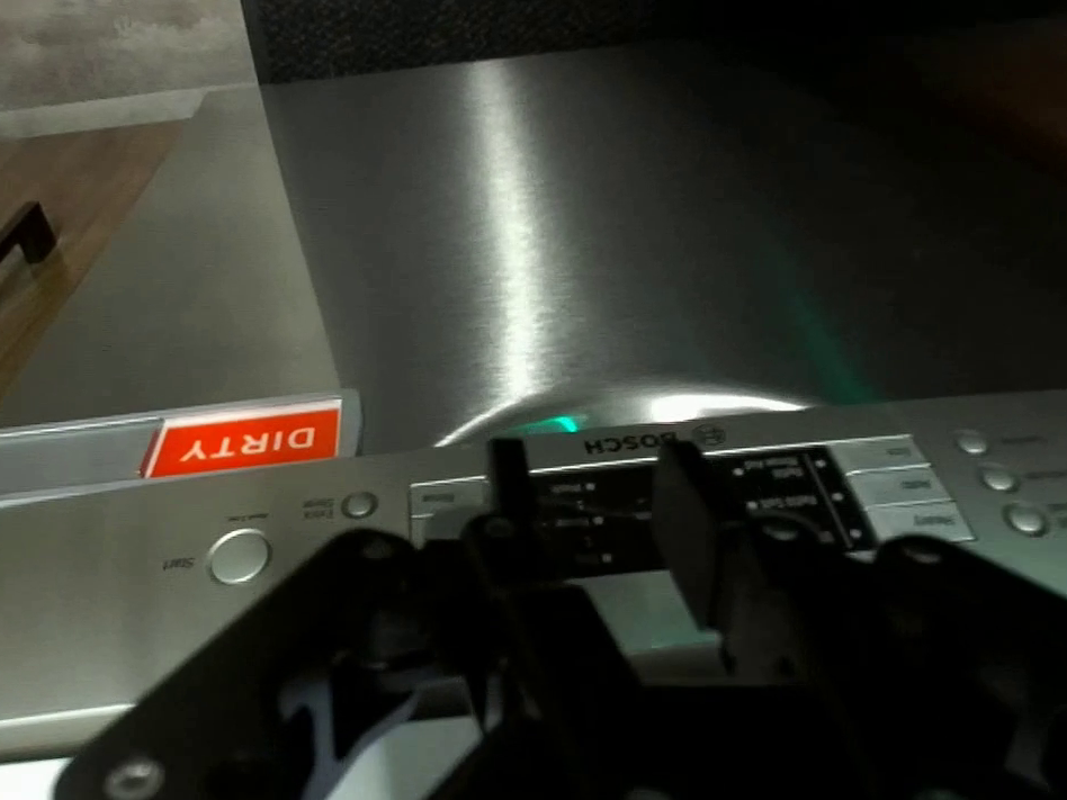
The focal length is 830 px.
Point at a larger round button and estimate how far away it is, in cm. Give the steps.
Pixel: (238, 558)
Edges: (208, 567), (269, 546)
Size in the image = √((269 - 208)² + (567 - 546)²) = 65 px
Real size ≈ 2.2 cm
Depth = focal length · real size / size in the image = 830 · 2.2 / 65 = 28.1 cm
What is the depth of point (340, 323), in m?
0.430
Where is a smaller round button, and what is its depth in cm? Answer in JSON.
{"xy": [1023, 515], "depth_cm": 26.8}
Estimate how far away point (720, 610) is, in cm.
13.7
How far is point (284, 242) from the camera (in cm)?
52.6
